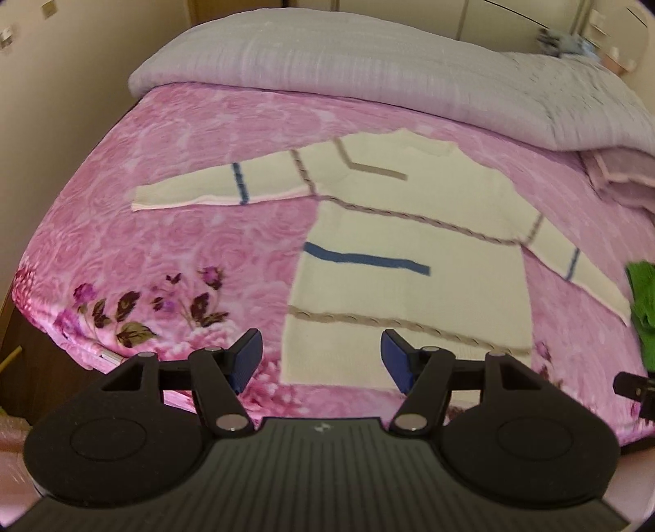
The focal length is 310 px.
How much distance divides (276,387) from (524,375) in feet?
1.302

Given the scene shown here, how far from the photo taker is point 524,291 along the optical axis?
1.621 ft

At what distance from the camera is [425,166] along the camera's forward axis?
659 mm

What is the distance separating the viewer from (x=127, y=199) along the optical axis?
0.576 m

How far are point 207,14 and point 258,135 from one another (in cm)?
193.9

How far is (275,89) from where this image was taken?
79.3cm

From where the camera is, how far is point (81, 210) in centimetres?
55.2

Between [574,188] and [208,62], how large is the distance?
1202 mm

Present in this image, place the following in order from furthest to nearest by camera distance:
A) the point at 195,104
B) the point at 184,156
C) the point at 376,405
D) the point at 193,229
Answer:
the point at 195,104, the point at 184,156, the point at 193,229, the point at 376,405

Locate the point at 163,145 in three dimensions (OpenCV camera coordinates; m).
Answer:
(-0.410, -0.310, 0.675)

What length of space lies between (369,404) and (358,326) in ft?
0.405

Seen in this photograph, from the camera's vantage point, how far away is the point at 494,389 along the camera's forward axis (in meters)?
0.068

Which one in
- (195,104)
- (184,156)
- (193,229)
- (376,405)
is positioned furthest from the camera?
(195,104)

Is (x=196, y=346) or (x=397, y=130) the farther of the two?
(x=397, y=130)

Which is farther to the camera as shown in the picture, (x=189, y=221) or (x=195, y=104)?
(x=195, y=104)

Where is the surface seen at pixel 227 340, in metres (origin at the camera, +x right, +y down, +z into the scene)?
(-0.144, 0.120, 0.444)

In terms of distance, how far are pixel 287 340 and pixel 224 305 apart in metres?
0.120

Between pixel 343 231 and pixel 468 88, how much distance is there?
0.612m

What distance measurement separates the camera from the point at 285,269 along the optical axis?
517mm

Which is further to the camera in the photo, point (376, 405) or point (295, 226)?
point (295, 226)

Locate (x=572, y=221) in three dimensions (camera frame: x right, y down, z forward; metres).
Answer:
(0.692, -0.115, 0.610)

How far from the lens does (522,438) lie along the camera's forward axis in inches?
1.87

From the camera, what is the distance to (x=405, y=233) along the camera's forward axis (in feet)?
1.820
